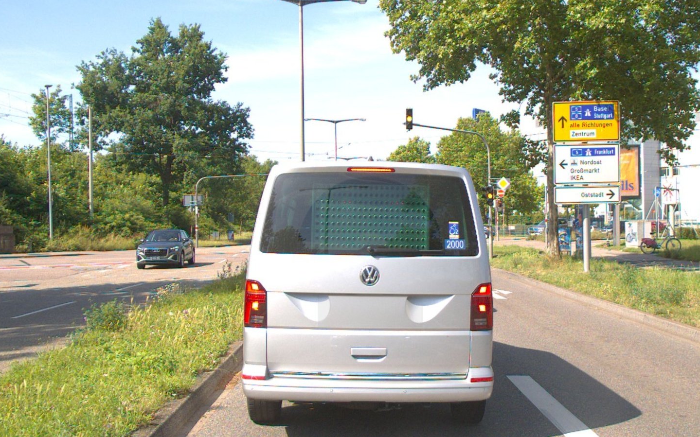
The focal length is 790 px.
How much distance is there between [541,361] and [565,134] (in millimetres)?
15467

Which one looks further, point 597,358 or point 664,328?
point 664,328

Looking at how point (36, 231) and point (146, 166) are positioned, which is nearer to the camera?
point (36, 231)

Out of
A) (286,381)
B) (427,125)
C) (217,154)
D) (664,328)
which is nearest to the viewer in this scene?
(286,381)

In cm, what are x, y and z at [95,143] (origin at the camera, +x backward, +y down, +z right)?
(-6379, -573, -2030)

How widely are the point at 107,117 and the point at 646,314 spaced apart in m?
68.7

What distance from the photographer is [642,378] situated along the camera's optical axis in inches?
309

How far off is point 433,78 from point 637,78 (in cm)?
664

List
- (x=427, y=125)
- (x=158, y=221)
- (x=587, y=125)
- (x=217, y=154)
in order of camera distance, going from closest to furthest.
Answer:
(x=587, y=125)
(x=427, y=125)
(x=158, y=221)
(x=217, y=154)

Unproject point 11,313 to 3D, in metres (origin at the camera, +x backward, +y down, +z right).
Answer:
(-15.63, 1.78, -6.59)

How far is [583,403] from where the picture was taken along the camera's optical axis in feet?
22.3

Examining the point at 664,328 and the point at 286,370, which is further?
the point at 664,328

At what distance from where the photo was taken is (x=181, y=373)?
702 cm

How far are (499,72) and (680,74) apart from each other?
27.0 ft

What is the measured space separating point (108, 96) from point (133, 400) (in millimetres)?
76287

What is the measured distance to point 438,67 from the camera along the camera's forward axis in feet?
80.7

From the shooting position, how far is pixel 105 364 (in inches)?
285

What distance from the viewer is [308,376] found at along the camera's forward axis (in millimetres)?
5330

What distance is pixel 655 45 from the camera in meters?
24.3

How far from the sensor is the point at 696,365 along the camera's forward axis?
8.78 metres

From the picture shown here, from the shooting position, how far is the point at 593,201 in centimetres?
2312

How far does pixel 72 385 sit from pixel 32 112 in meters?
62.3

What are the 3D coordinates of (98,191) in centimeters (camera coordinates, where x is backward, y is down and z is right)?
(-6871, -222, -2169)
